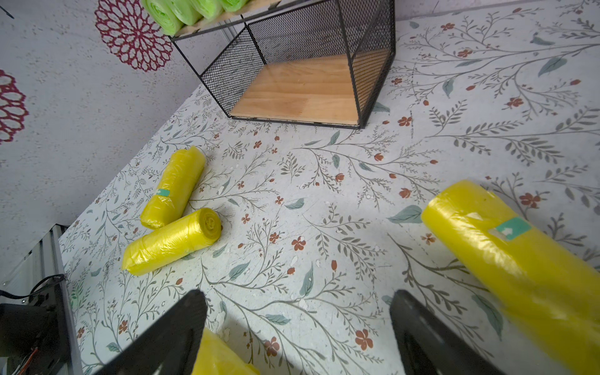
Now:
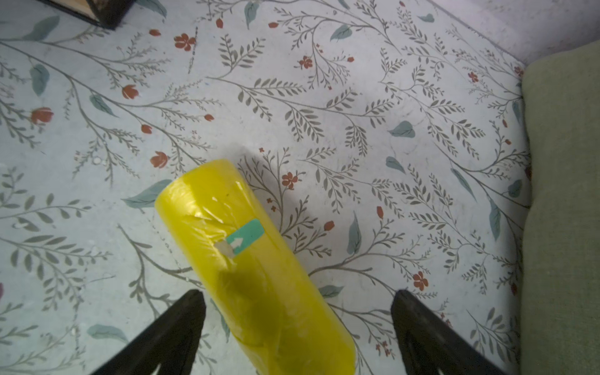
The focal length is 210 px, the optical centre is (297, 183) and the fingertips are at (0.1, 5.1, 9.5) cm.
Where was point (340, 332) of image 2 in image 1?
out of view
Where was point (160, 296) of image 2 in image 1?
[426, 285]
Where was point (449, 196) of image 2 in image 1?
out of view
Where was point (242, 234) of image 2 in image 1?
[510, 226]
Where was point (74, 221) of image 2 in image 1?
[363, 230]
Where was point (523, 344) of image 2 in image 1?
out of view
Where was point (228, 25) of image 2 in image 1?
[433, 101]
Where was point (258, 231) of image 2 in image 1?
[525, 225]
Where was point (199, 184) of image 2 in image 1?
[458, 194]
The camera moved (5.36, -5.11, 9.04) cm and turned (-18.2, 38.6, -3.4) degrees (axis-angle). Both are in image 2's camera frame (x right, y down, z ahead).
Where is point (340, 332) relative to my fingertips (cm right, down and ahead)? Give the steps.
Match in image 1: out of view, so can't triangulate
Depth ~ 12.2 cm
Right of the camera ~ 2.5 cm
Down from the camera ~ 8.1 cm
From the fingertips = (right, down, depth) - fingertips = (2.5, 8.1, 12.2) - (0.1, 5.1, 9.5) = (2.4, 3.0, 2.7) cm
Between the fingers? no
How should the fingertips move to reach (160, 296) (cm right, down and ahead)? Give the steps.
Match in image 1: (426, 285)
Lens distortion: small
With the camera's turn undone = (426, 285) rotated by (18.2, -38.6, 3.4) degrees = (263, 204)
Shift in x = 263 - 160 = 103 px
Pixels from centre = 263 - 297 = -34 px
Depth = (focal length * move right - pixels from centre * move ahead) / shift = (210 * 5.36 - (-34) * 9.04) / 103 = (1125.6 - (-307.36)) / 103 = 1432.96 / 103 = 13.9 cm
Right of the camera ~ -9.1 cm
Down from the camera ~ 7.0 cm
From the fingertips = (right, down, depth) - fingertips = (-9.1, 7.0, 13.9) - (0.1, 5.1, 9.5) = (-9.2, 1.9, 4.4) cm
Between the fingers? no
